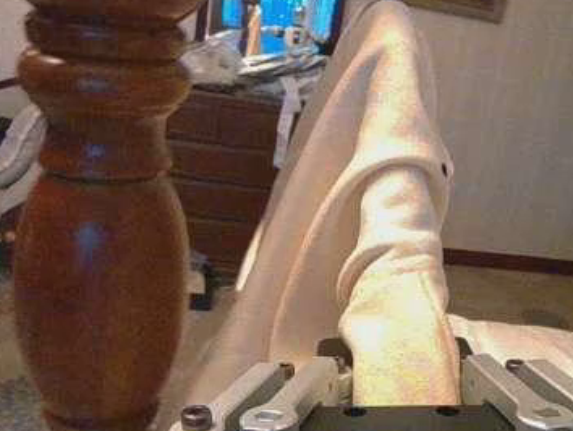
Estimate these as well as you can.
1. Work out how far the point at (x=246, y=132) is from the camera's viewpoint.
2.93 m.
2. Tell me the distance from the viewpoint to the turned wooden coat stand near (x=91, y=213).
0.29 m.
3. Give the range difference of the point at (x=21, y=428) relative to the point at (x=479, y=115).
-1.44 m.
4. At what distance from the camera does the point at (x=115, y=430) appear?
0.34 m.
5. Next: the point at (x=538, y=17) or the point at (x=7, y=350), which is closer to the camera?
The point at (x=7, y=350).
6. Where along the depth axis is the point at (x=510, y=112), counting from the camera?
3.47 m.
